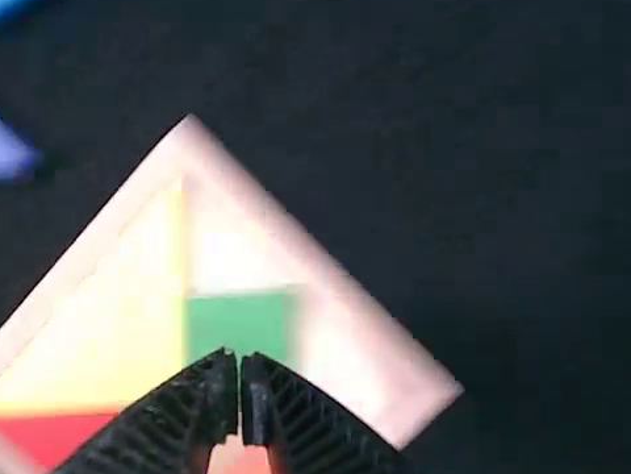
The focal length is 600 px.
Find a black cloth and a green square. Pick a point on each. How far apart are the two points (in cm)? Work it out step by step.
Black cloth: pixel (487, 144), depth ≈ 18.2 cm
Green square: pixel (247, 323), depth ≈ 19.0 cm
Offset in the image plane ≈ 9.1 cm
Depth offset = 19.0 - 18.2 = 0.8 cm
Distance = √(offset in the image plane² + depth offset²) = √(9.1² + 0.8²) = 9.1 cm
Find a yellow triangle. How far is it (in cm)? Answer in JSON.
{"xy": [109, 345], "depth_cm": 18.8}
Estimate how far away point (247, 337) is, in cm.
19.1
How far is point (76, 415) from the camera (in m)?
0.193
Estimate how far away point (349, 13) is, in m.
0.175
